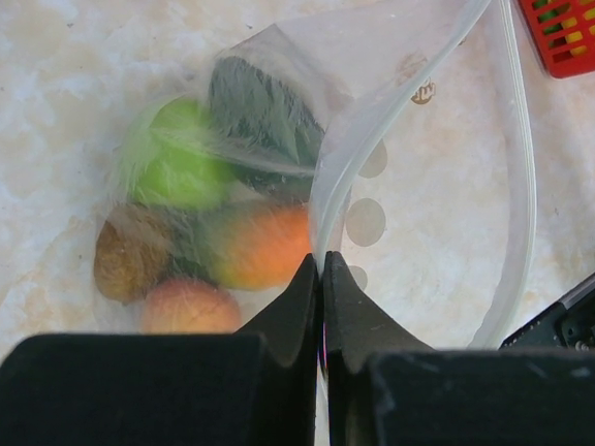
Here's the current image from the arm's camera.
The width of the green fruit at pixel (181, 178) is 6.1 centimeters.
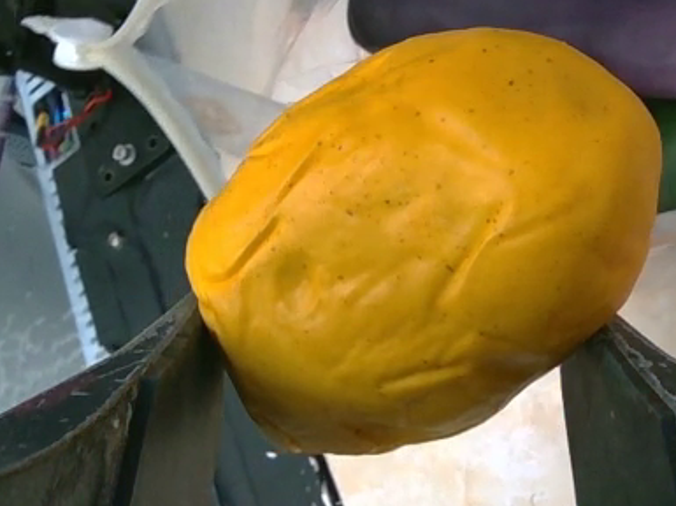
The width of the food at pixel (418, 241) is 7.4 centimeters.
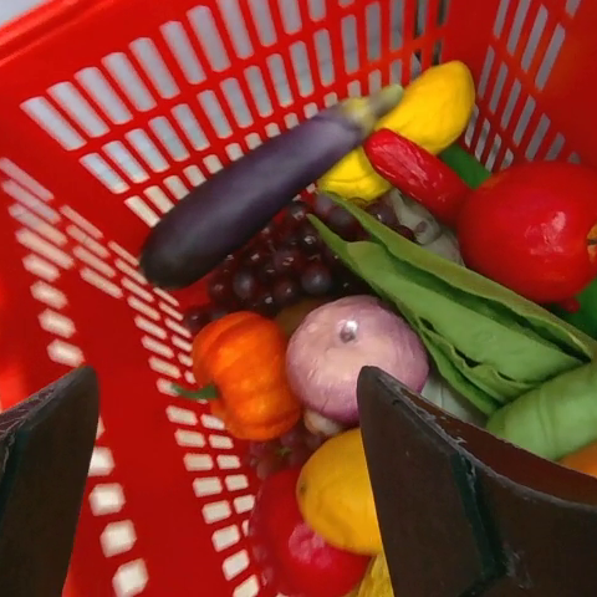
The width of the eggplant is 4.1 centimeters.
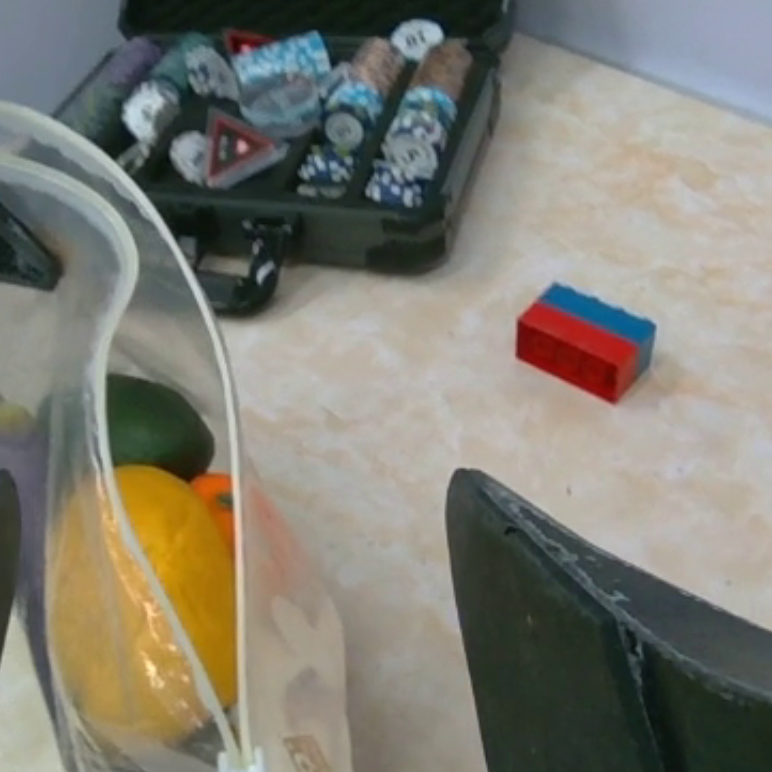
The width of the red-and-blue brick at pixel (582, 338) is 4.7 centimeters.
